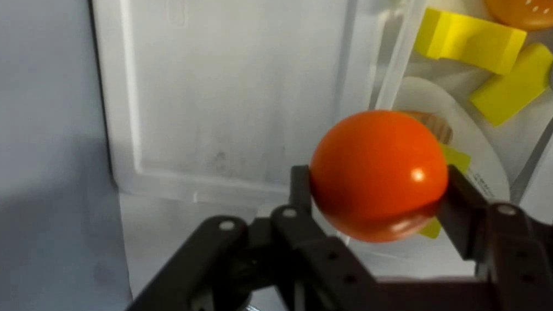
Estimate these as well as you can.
<question>Checking: how far is the orange ball at (379, 174) from my camera right now?
A: 21 cm B: 14 cm C: 9 cm</question>
<answer>B</answer>
<question>Which object lies further away from the lens, the surface at (457, 73) or the surface at (430, 204)?
A: the surface at (457, 73) B: the surface at (430, 204)</question>
<answer>A</answer>
<question>Roughly how far is the orange ball at (379, 174) from the surface at (48, 300) in the actual scene?
A: 16 cm B: 27 cm</question>
<answer>B</answer>
<question>For this image, determine the depth of the surface at (539, 165).
A: 32 cm B: 59 cm</question>
<answer>A</answer>
<question>Can you tell how far the surface at (48, 300) is from the camera?
A: 15 cm B: 30 cm</question>
<answer>B</answer>
<question>Length of the straight line joining the surface at (457, 73) and the surface at (41, 170)?
A: 6 cm B: 10 cm C: 17 cm D: 30 cm</question>
<answer>D</answer>
<question>Between the surface at (117, 261) and the surface at (41, 170), which is at greater depth?
A: the surface at (41, 170) B: the surface at (117, 261)</question>
<answer>B</answer>
<question>Depth to the surface at (443, 252), please.
A: 63 cm B: 36 cm</question>
<answer>B</answer>
